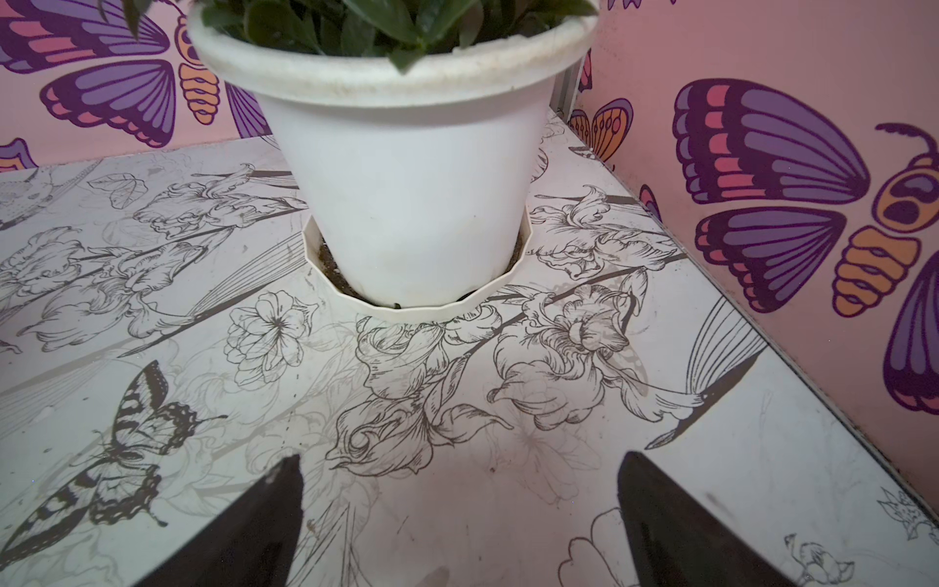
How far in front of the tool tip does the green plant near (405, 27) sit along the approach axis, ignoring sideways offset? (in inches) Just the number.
2.2
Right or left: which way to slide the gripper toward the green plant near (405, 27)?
left
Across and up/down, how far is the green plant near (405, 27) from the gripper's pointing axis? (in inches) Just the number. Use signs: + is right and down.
(-0.7, -4.3)
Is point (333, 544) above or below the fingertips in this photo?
below
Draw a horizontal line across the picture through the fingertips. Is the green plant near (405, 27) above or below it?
above
